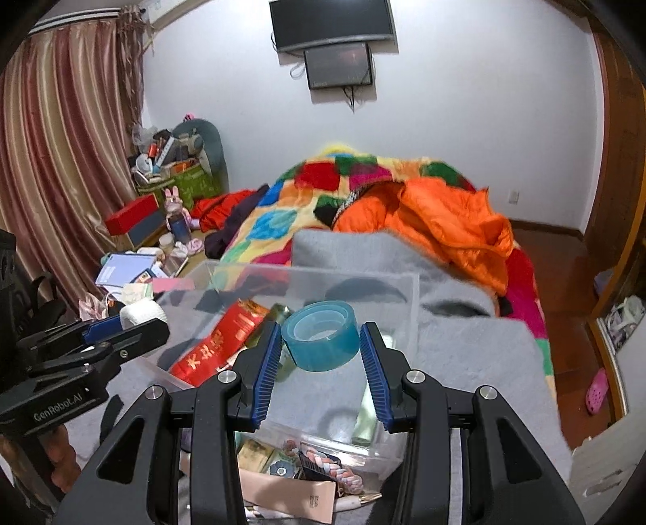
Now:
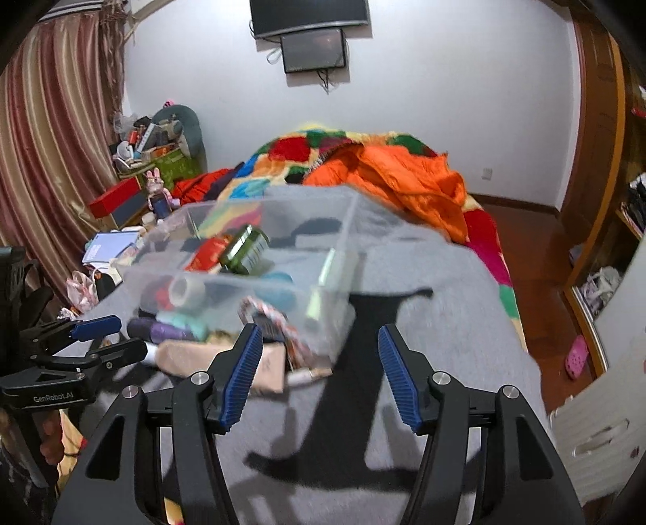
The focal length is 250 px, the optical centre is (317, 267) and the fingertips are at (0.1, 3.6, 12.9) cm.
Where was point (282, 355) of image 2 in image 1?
[332, 491]
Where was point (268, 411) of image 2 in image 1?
out of view
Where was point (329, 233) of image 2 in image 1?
[372, 298]
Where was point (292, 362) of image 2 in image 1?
[341, 491]
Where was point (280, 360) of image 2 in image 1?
[329, 496]
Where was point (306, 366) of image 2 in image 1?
[355, 495]
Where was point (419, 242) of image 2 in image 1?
[474, 320]
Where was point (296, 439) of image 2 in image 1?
out of view
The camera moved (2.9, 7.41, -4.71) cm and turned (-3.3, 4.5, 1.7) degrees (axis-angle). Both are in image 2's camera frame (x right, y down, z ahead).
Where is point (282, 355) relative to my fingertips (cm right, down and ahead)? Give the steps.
Match in image 1: (332, 491)
Lens distortion: too large to triangulate
Estimated depth ≈ 16.5 cm
Right of the camera ≈ -2.4 cm
Down from the camera ≈ 6.1 cm
From the fingertips = (right, down, depth) - fingertips = (-2.4, 6.1, 16.5) - (0.1, 3.6, 12.9) = (-2.5, 2.5, 3.6) cm
If I closed now, would that point be between the fingertips? no
